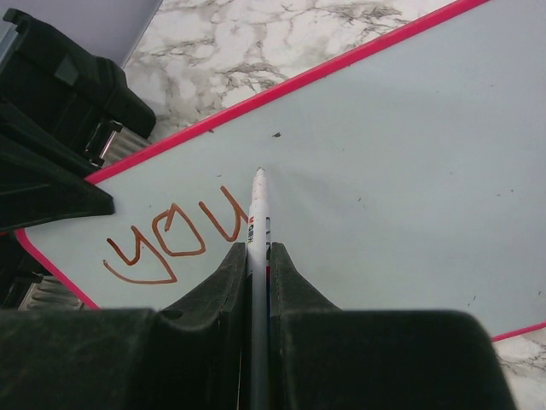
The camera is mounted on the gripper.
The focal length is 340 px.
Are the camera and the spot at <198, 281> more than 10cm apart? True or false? true
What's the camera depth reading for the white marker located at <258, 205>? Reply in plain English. Somewhere near 15.8cm.
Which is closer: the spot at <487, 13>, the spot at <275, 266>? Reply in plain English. The spot at <275, 266>, it seems.
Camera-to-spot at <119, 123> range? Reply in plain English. Its depth is about 44.8cm.
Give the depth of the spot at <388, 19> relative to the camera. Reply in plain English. Depth: 44.7cm.
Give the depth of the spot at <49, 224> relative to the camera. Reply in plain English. Estimated at 21.5cm.
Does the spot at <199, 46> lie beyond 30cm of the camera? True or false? true
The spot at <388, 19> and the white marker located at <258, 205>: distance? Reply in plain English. It's about 41.6cm.
